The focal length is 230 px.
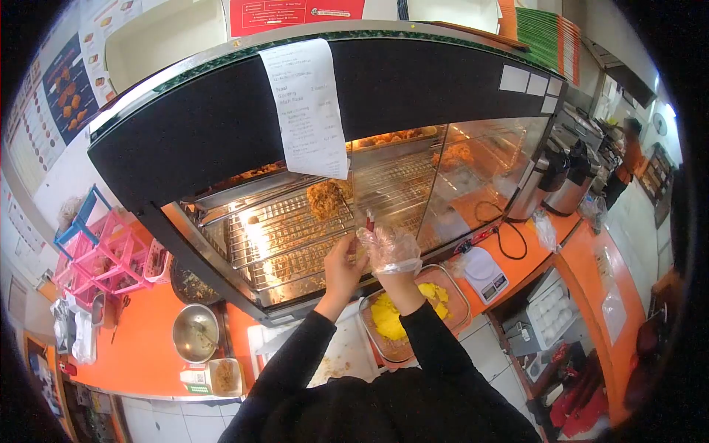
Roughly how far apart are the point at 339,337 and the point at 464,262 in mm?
448

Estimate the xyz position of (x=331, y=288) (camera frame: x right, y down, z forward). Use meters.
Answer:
(-0.015, 0.125, 0.404)

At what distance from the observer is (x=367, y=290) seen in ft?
2.116

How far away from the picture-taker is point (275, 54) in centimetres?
13.7

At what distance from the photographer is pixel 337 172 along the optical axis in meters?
0.211

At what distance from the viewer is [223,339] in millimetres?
580

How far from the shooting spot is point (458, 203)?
79.7 centimetres

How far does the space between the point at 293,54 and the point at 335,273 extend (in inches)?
13.66

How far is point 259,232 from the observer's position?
2.176ft

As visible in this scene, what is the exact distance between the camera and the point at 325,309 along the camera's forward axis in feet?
1.292

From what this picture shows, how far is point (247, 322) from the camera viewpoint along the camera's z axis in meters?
0.671

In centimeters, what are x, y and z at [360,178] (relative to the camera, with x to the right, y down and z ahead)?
(7.1, -14.8, 79.9)

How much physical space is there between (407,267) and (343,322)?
353mm

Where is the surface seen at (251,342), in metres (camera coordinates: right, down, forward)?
(-0.262, 0.364, 0.566)

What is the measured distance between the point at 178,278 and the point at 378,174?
85.0cm

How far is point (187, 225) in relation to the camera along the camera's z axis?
30.2cm

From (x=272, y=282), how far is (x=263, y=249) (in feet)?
0.369
